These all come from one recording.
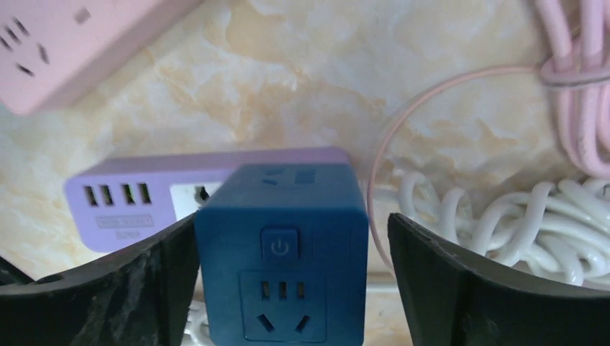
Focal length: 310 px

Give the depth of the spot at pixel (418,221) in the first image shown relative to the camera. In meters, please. 0.167 m
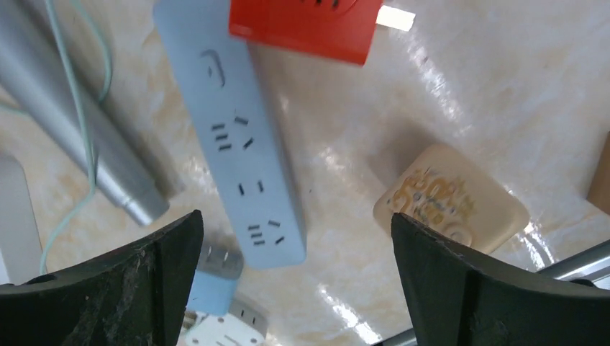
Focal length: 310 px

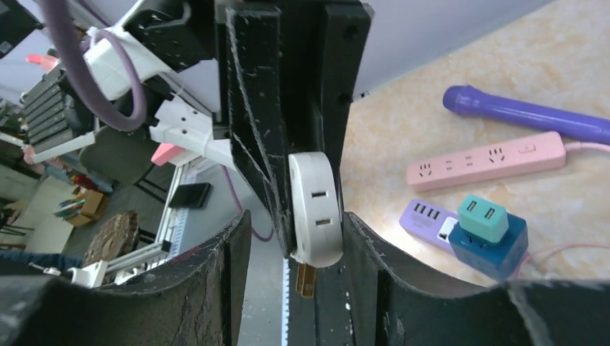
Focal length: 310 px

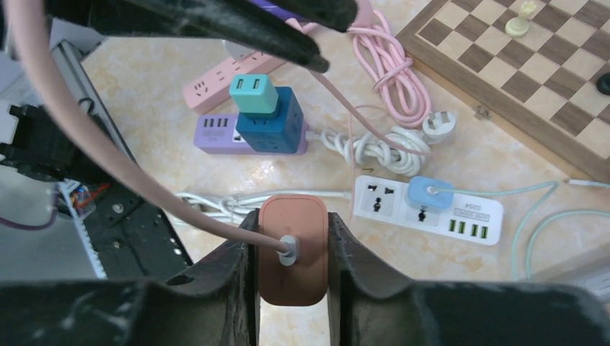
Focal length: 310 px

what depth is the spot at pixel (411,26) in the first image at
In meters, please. 0.161 m
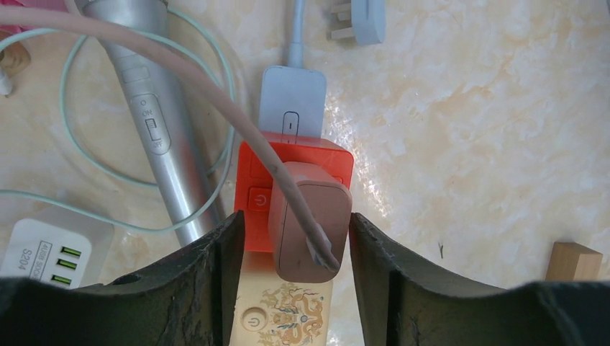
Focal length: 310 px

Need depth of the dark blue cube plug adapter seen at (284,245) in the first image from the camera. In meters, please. 0.103 m
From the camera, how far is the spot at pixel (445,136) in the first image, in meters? 0.180 m
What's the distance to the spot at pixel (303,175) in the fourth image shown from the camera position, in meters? 0.419 m
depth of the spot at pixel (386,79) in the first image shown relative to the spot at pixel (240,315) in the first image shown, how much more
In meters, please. 0.059 m
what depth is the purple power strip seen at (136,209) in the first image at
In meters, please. 0.172 m
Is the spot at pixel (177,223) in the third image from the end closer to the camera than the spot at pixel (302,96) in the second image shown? no
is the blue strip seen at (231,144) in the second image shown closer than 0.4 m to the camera yes
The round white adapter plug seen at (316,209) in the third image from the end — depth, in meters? 0.144 m
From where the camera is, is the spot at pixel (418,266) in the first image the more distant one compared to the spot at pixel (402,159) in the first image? no
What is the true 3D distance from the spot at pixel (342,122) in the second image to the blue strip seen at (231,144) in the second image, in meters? 0.071 m
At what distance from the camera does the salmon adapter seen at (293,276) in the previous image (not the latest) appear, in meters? 0.117 m
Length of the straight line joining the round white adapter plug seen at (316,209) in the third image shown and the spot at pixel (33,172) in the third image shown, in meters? 5.120 m
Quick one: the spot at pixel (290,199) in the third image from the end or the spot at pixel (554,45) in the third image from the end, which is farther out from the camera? the spot at pixel (554,45) in the third image from the end
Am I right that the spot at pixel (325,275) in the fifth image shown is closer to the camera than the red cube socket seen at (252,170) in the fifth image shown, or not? yes
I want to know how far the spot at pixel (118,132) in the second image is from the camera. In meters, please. 0.198 m
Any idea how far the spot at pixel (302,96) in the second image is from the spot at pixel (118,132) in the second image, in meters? 0.121 m
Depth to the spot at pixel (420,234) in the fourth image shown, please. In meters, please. 0.366 m
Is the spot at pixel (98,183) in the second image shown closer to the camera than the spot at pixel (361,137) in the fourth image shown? yes
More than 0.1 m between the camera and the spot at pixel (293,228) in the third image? yes
